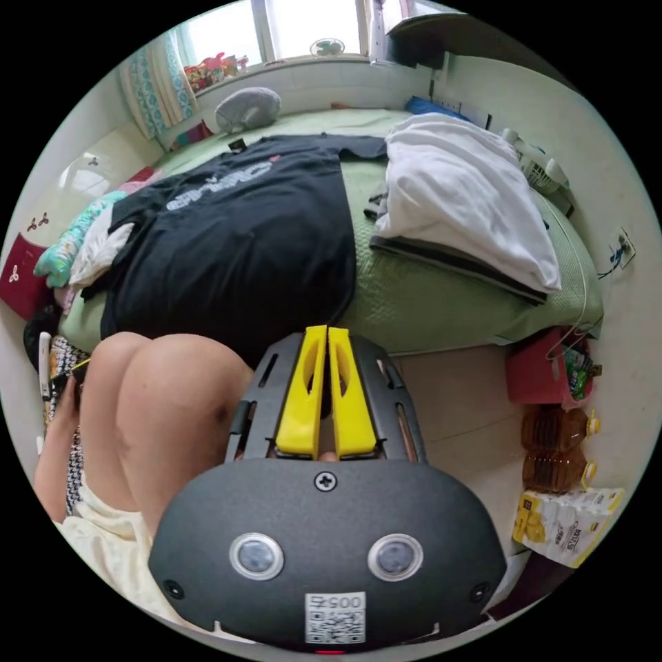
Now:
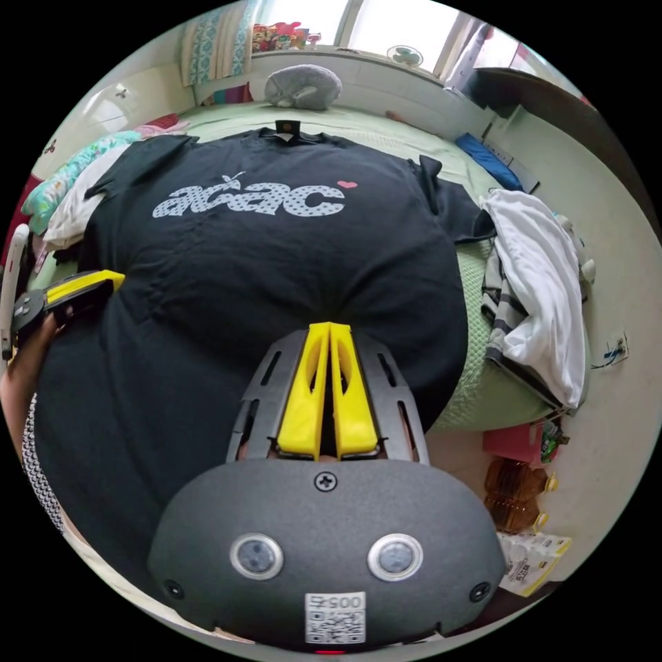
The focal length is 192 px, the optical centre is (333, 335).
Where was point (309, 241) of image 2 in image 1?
[231, 223]
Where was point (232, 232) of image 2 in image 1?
[192, 237]
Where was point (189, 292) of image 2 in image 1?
[171, 274]
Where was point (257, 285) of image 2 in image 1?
[202, 257]
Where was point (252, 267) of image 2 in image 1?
[200, 249]
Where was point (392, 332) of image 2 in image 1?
[273, 252]
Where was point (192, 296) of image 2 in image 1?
[172, 276]
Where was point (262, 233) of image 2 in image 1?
[207, 231]
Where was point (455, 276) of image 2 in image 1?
[334, 201]
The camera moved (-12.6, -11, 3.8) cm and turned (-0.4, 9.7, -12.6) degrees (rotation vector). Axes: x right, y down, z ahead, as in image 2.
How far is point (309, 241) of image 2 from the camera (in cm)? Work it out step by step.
In image 1: (231, 223)
Lens distortion: too large to triangulate
Depth ≈ 17.0 cm
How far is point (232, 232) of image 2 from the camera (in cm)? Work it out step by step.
In image 1: (192, 237)
Lens distortion: too large to triangulate
Depth ≈ 16.5 cm
